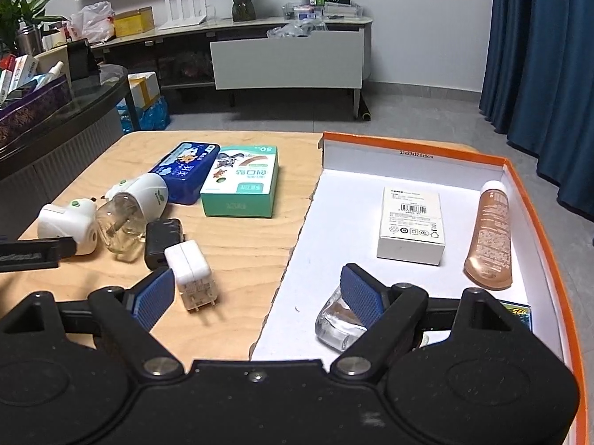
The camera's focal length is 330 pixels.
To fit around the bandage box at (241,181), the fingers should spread 7.5 cm.
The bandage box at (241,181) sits 34.4 cm from the camera.
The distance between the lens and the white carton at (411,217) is 27.6 cm.
